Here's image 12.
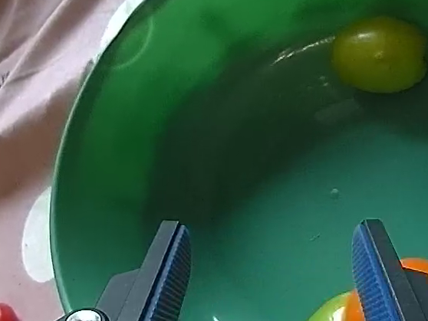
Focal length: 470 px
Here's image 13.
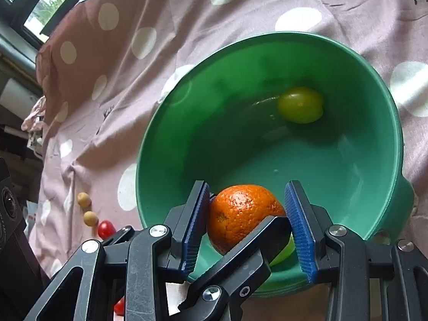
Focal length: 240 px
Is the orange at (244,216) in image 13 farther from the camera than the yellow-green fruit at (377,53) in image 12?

Nope.

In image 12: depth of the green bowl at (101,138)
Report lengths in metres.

Approx. 0.210 m.

